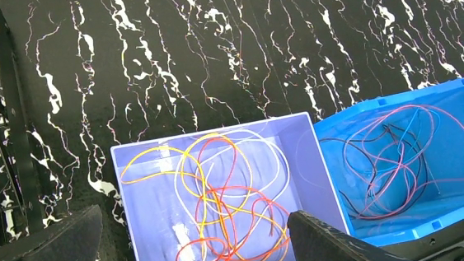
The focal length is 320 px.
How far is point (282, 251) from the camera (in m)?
0.390
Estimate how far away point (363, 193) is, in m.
0.443
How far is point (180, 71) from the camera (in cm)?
42.6
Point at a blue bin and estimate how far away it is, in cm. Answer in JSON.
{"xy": [439, 217], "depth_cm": 32.9}
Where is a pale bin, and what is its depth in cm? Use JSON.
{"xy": [147, 248], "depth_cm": 35.7}
